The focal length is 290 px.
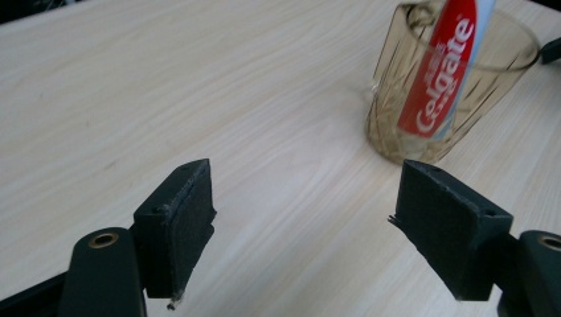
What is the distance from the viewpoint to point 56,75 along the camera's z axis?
0.901 ft

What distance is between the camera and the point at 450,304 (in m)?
0.178

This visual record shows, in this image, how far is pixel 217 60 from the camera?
0.302 meters

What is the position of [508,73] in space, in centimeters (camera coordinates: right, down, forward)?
(12.5, -4.7, 15.6)

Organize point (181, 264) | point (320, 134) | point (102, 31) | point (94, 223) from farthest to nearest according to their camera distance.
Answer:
point (102, 31)
point (320, 134)
point (94, 223)
point (181, 264)

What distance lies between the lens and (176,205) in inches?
2.81

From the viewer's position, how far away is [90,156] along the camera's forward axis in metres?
0.224

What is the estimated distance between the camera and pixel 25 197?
0.662 ft

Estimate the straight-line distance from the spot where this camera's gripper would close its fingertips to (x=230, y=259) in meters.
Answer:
0.102

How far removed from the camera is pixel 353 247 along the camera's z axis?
7.69 inches

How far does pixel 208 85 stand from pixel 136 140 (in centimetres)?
8.6

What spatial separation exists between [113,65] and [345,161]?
0.248 m

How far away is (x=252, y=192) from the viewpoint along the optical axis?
21.5 centimetres

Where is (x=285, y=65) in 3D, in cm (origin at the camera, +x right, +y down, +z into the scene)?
(0.5, -9.8, 30.2)

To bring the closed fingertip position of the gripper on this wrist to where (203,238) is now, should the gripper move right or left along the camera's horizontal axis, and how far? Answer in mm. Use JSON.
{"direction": "left", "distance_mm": 34}

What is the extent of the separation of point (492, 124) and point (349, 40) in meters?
0.175

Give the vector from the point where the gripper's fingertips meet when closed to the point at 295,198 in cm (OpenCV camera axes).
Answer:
(0.2, 2.2, 10.0)

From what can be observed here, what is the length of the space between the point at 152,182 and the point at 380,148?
18.2 cm

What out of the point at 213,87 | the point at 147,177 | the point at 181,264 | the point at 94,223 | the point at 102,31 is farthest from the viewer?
the point at 102,31

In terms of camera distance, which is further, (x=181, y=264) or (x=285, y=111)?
(x=285, y=111)

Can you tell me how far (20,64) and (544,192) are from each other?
48.8 centimetres

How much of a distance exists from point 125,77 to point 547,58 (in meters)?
0.463

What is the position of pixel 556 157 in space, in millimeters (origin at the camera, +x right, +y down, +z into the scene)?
(246, -1, 254)

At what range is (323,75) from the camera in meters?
0.296

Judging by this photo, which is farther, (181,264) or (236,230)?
(236,230)

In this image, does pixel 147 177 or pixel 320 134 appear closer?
pixel 147 177

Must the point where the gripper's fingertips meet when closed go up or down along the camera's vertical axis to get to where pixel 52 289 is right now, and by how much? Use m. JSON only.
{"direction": "down", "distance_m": 0.020}
